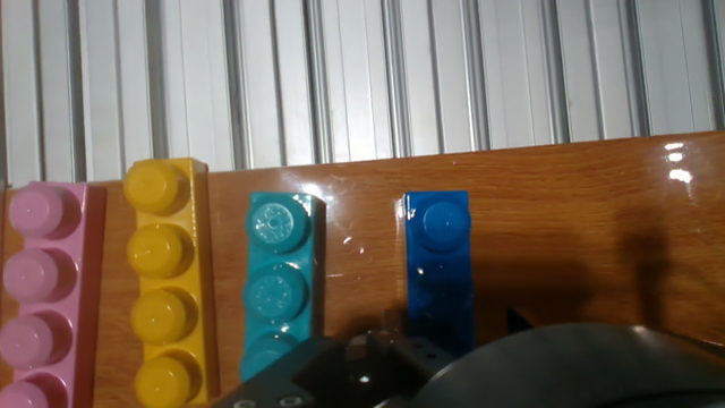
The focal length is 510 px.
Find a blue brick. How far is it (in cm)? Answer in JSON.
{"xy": [436, 209], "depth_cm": 23.1}
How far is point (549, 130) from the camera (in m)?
0.291
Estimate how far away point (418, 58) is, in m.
0.292
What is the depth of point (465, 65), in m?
0.292
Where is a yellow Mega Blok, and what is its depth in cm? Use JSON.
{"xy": [164, 183], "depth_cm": 24.8}
